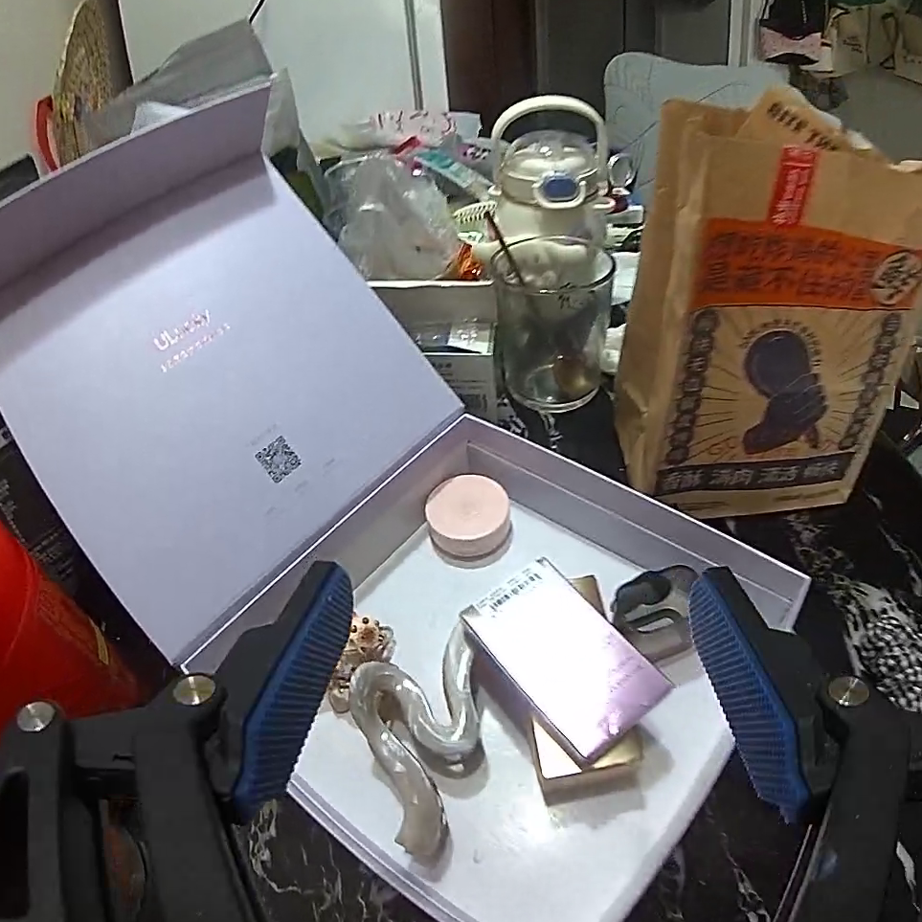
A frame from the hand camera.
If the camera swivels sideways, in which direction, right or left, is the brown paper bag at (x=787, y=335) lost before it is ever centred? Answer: Left
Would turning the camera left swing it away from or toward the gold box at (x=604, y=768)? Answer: Away from
